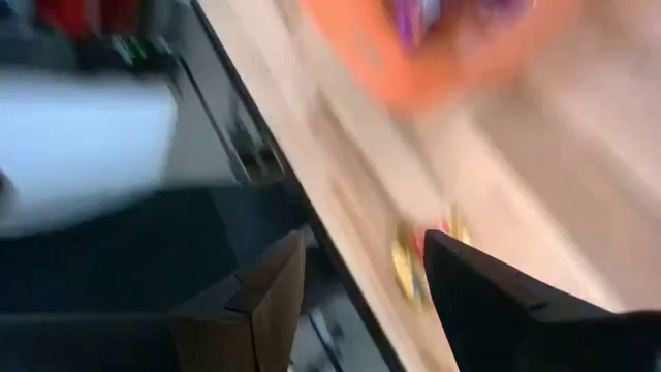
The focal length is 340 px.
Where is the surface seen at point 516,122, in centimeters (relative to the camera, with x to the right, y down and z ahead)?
(11.1, -3.9, 20.5)

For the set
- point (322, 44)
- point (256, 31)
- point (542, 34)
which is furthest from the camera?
point (256, 31)

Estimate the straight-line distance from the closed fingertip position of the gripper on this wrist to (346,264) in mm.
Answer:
242

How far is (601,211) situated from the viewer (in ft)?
0.590

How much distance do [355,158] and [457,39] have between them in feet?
0.428

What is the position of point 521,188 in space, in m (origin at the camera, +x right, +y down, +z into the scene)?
(0.115, 0.002, 0.209)

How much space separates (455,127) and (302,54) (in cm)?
18.7

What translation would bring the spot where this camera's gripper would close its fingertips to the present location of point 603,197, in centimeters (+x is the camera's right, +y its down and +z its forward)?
(13.3, -1.2, 6.9)

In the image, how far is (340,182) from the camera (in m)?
0.331

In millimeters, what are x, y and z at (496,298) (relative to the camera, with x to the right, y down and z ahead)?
(32, 22, 66)

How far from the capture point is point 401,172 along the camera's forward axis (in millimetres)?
276

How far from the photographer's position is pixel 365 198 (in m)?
0.309

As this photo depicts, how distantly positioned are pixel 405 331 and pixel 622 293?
0.167 m

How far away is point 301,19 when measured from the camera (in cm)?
33.7

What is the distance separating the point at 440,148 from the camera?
0.246 meters

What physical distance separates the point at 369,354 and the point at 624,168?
0.892ft

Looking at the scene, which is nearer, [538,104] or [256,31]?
[538,104]

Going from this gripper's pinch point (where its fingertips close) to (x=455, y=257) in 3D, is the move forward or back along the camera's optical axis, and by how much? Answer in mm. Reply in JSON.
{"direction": "back", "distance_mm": 27}

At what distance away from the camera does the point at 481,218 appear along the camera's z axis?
231 millimetres

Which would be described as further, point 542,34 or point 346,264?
point 346,264

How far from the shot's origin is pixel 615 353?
0.137 feet

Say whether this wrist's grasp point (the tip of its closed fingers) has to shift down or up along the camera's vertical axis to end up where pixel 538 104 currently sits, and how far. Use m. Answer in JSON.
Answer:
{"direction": "up", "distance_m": 0.066}

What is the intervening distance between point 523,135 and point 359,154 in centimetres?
13.9

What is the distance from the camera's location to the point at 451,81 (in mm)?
228

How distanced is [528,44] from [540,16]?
1.5 cm

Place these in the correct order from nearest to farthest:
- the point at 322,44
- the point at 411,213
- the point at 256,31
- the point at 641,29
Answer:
the point at 641,29, the point at 411,213, the point at 322,44, the point at 256,31

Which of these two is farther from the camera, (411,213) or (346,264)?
(346,264)
